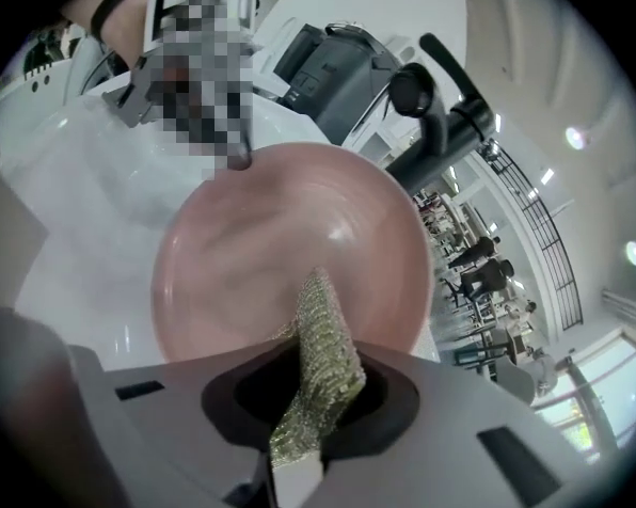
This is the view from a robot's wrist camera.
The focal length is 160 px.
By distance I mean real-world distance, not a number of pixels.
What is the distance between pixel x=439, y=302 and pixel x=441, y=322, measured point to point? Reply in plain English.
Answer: Around 1.2 feet, point to point.
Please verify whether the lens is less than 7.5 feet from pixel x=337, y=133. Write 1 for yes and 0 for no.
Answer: 1
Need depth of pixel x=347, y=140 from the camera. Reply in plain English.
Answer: 3.5 feet, roughly.
